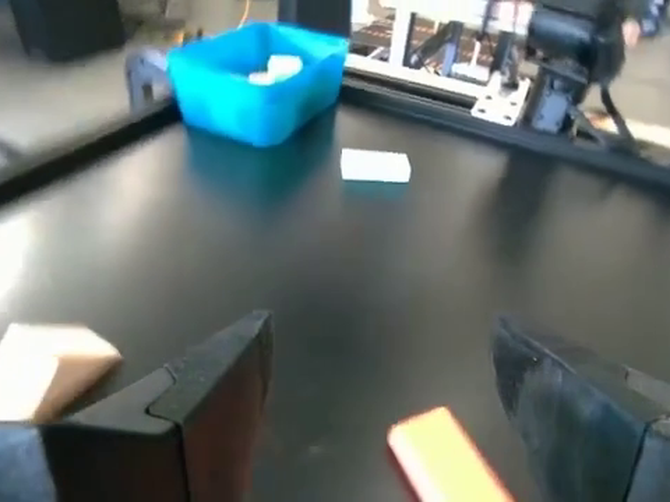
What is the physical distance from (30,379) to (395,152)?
14.14 inches

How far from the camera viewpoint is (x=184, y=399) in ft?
0.207

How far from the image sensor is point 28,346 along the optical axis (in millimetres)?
213

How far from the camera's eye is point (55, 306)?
26.8 cm

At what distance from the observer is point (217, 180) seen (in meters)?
0.389

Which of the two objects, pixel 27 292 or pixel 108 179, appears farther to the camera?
pixel 108 179

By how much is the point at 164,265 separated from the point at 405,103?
1.168ft

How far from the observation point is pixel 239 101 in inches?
16.34

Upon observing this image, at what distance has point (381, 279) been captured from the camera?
30.8 cm

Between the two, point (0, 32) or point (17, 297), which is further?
point (0, 32)

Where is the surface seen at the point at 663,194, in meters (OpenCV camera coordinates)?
(0.327, -0.056, 0.439)

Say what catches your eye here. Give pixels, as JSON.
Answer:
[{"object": "blue bin", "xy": [260, 78]}]

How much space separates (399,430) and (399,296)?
0.324 feet

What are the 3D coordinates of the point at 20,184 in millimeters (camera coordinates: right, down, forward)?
(-242, -51, 350)

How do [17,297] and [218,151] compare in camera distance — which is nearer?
[17,297]

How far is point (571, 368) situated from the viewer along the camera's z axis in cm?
7.5

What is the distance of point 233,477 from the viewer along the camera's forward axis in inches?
3.22

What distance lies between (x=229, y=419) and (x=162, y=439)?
0.93 inches
